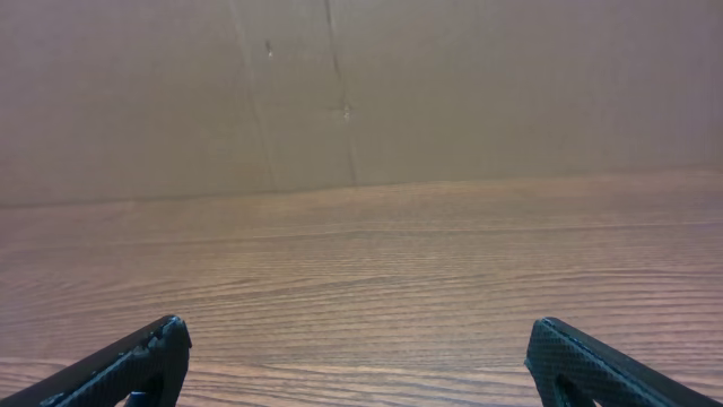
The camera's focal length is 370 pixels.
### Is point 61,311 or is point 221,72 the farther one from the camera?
point 221,72

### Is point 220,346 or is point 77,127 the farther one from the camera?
point 77,127

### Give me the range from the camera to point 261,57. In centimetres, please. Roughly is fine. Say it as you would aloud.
fifty-seven centimetres

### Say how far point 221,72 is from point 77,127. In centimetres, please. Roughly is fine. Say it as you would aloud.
thirty-two centimetres

